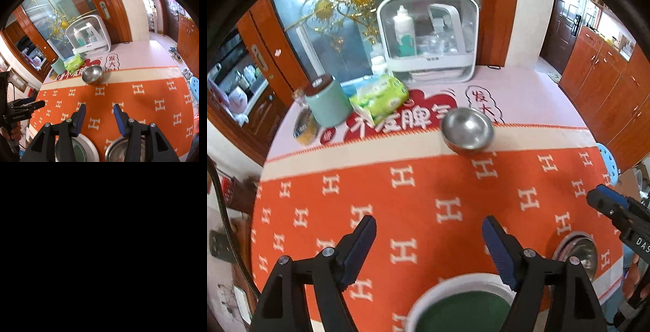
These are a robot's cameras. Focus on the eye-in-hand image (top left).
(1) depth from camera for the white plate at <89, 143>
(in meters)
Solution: It's about 0.221 meters away.
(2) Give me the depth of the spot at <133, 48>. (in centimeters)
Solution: The camera is 44.3 centimeters from the spot at <133, 48>.
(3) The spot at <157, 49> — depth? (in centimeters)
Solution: It's about 36.2 centimeters away.
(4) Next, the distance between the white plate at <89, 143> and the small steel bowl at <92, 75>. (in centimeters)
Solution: It's about 31.2 centimeters.
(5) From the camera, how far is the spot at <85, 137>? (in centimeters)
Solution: The spot at <85, 137> sits about 24.1 centimeters away.
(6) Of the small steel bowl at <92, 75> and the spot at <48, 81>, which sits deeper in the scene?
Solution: It would be the spot at <48, 81>.
